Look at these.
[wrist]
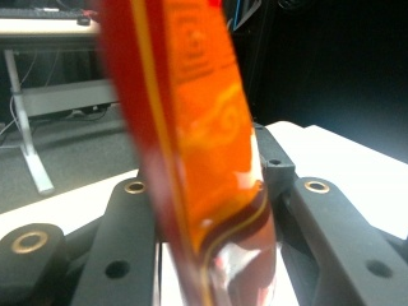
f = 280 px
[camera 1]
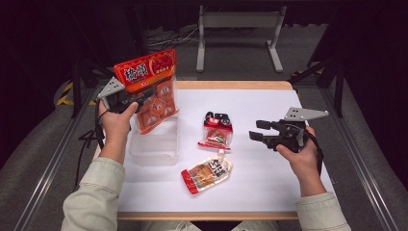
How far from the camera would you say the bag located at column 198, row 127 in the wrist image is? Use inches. Approximately 2.3 in.
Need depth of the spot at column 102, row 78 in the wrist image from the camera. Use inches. About 69.9 in from the camera.
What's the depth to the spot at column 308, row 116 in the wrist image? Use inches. The spot at column 308, row 116 in the wrist image sits about 49.0 in away.
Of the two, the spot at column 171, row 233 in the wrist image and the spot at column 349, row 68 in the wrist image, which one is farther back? The farther one is the spot at column 349, row 68 in the wrist image.
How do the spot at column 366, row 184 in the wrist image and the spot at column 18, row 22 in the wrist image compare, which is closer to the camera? Should be the spot at column 366, row 184 in the wrist image.
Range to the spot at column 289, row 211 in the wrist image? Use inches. That's 3.2 in.
